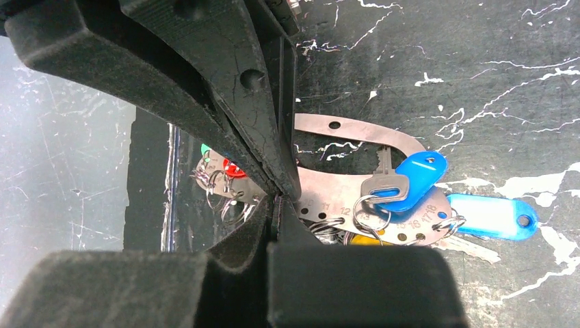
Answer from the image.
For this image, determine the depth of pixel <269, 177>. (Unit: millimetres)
Estimated at 137 millimetres.
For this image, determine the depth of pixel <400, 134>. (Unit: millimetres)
Estimated at 183 millimetres.
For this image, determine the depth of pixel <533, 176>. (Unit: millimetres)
Estimated at 160 millimetres.
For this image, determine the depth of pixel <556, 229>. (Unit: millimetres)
Estimated at 154 millimetres.
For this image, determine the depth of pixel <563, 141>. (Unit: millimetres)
Estimated at 157 millimetres.
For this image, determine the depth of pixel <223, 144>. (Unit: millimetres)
Estimated at 118 millimetres.
